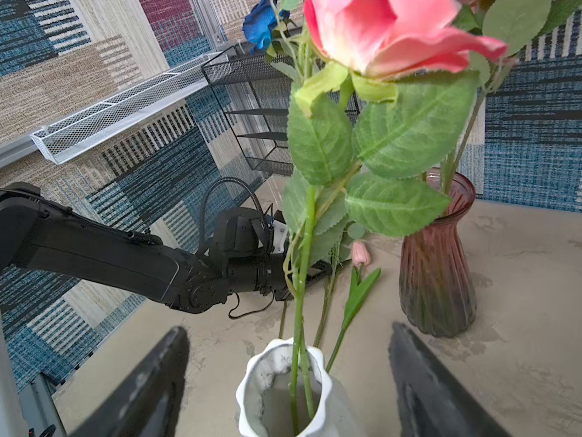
To approach the vase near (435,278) from its side facing away from the gripper, should you come in from the left or right, in the camera's view?
Right

Is the strip of image to the left of the vase narrower than the strip to its right?
No

